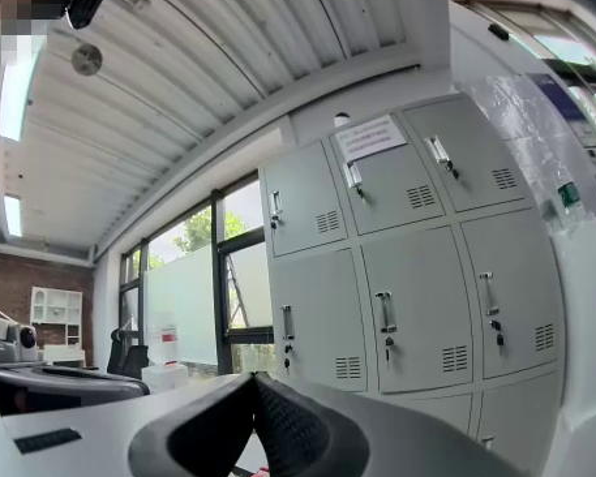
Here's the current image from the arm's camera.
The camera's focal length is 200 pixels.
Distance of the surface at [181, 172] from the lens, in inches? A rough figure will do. Somewhere near 71 in.
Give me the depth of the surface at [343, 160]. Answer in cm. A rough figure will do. Maybe 70 cm.
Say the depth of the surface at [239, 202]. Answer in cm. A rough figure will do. Close to 190 cm.
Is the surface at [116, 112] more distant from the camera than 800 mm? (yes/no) Yes
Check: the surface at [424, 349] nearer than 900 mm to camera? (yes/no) Yes
